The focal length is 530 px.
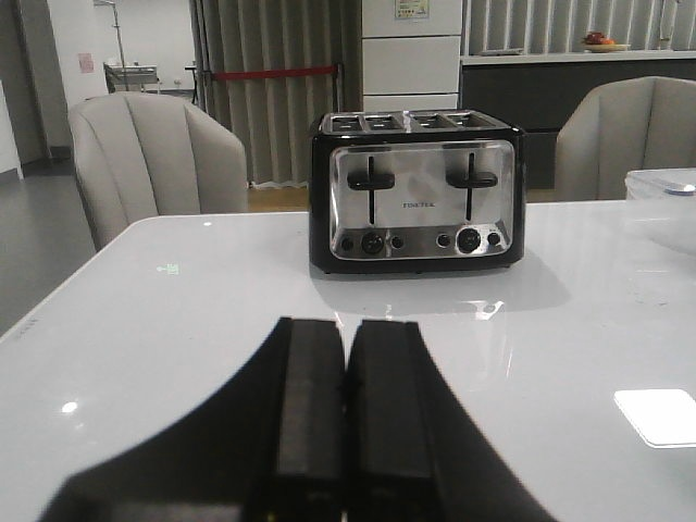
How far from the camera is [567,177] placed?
5.473ft

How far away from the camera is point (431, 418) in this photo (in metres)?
0.083

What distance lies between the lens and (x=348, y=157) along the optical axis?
608 millimetres

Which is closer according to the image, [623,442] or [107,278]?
[623,442]

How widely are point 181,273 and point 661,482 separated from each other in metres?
0.551

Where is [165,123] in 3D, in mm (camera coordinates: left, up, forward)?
(541, 335, 1583)

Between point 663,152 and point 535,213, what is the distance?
982 mm

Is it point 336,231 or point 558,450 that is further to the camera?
point 336,231

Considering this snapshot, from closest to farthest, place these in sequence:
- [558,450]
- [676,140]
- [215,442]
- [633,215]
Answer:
[215,442], [558,450], [633,215], [676,140]

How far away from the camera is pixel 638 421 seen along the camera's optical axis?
0.391 m

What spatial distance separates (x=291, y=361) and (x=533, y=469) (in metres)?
0.313

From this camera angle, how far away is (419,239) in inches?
24.96

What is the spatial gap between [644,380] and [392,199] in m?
0.310

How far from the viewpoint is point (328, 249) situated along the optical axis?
0.637 metres

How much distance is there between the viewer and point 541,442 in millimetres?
373

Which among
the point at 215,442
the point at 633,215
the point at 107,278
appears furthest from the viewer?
the point at 633,215

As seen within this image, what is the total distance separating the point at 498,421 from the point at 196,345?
0.285 metres

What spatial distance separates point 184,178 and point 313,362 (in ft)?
5.317

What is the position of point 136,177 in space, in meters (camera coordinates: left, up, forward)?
(0.613, 0.170, 1.546)

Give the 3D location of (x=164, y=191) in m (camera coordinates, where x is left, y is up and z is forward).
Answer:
(0.555, 0.135, 1.614)

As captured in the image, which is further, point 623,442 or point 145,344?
point 145,344

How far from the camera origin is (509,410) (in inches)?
16.02

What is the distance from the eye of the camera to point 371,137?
0.606 metres
